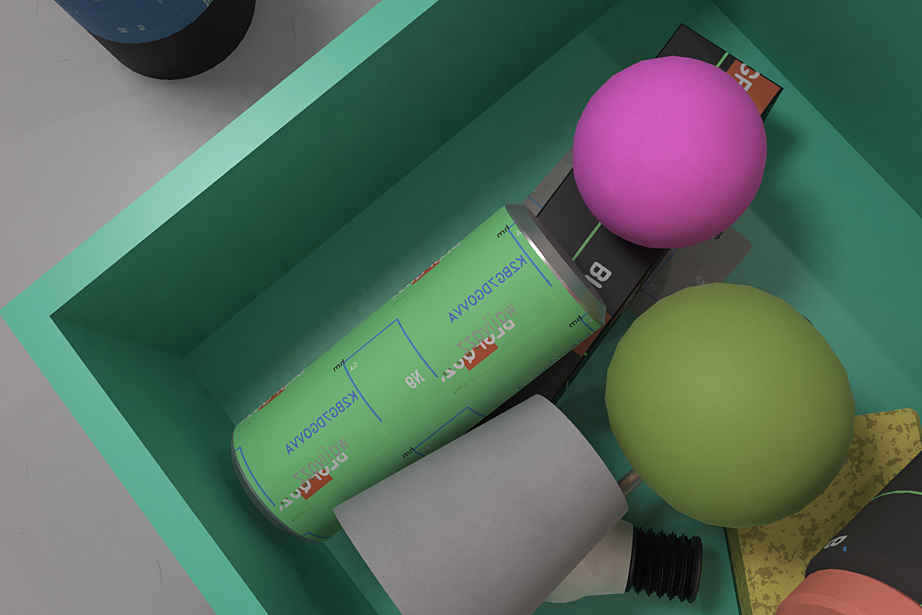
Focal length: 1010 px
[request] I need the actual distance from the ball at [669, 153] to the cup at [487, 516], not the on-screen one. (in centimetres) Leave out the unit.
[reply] 12.8
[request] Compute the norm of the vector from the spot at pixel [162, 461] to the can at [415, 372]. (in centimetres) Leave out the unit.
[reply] 8.4
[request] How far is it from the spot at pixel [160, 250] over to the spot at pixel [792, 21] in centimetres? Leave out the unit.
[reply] 25.4
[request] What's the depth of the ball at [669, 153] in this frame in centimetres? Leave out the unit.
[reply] 32.1
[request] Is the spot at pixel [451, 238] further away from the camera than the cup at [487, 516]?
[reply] yes
